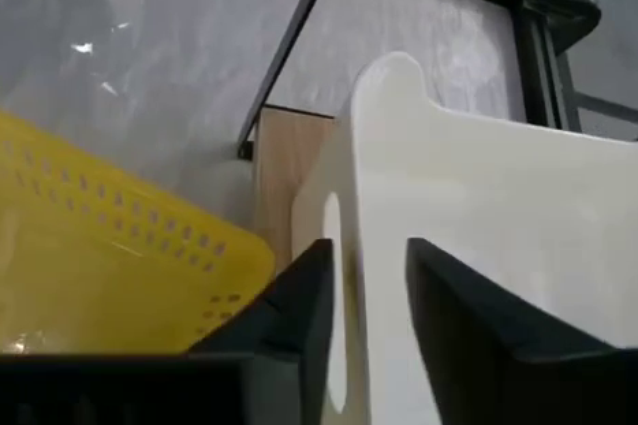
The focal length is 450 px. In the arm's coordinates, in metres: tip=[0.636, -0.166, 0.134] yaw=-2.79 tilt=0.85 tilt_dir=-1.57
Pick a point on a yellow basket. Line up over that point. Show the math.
Yellow basket: pixel (66, 263)
Spot straight below the gripper: (267, 326)
Error right in the image ≈ -0.091 m
Error up in the image ≈ 0.022 m
Image right, in the arm's axes = (cos(yaw), sin(yaw)) = (cos(-2.79), sin(-2.79)) = (-0.939, -0.344)
Image up, in the arm's axes = (-sin(yaw), cos(yaw)) = (0.344, -0.939)
Move = error right · image right + error up · image up = -0.091 · (-0.939, -0.344) + 0.022 · (0.344, -0.939) = (0.093, 0.011) m
Goal = tip + move = (0.636, -0.166) + (0.093, 0.011) = (0.729, -0.155) m
Distance to move = √(0.093² + 0.011²) = 0.094 m
Lined up already (within 0.02 m)? 0.094 ≥ 0.02, so no
